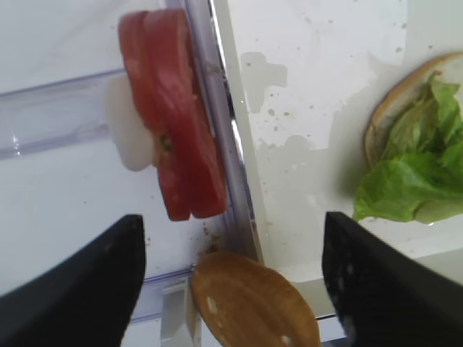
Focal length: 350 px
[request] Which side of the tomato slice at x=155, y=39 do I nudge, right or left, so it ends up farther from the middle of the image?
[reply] right
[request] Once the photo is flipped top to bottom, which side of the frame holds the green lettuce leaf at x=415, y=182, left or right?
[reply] right
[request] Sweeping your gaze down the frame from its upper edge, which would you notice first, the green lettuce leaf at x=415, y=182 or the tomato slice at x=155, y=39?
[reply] the tomato slice
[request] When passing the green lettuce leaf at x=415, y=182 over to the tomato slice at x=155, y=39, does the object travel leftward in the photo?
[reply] yes
